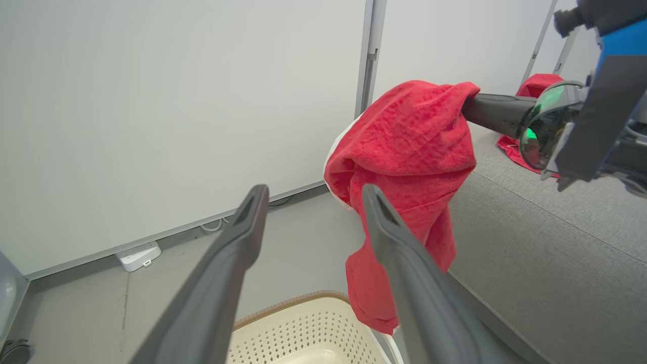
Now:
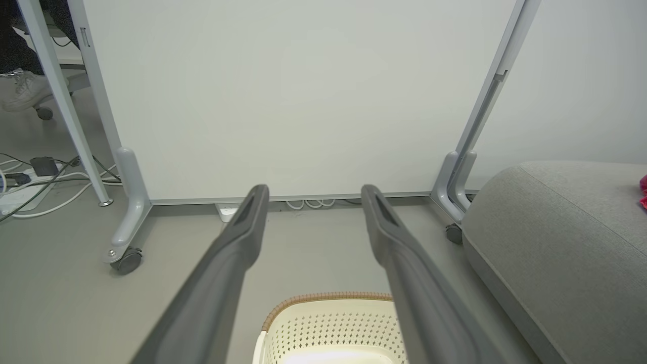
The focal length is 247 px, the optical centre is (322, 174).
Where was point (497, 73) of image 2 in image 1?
[369, 52]
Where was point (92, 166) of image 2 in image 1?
out of view
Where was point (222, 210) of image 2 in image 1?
[124, 259]
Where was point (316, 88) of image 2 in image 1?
[188, 100]
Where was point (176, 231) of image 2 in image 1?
[69, 303]
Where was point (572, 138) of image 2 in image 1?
hidden
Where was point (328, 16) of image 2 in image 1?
[176, 20]
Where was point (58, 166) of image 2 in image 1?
out of view
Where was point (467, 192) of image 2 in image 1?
hidden
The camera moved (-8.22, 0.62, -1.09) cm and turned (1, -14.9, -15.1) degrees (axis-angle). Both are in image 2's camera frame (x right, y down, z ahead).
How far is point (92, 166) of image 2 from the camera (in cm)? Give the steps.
Match in image 1: out of view, so can't triangulate
Depth by eye: about 70.7 cm
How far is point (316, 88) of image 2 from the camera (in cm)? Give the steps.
Match in image 1: (188, 100)
Lens distortion: small
Corrected for the turn = (188, 100) rotated by (-1, 14.9, 15.1) degrees = (282, 89)
Shift in x = 282 - 316 = -34 px
Pixels from centre = 282 - 322 = -40 px
Depth = (focal length * move right - pixels from centre * move ahead) / shift = (247 * (-8.22) - (-40) * (-1.09)) / (-34) = (-2030.34 - 43.6) / (-34) = -2073.94 / (-34) = 61.0 cm
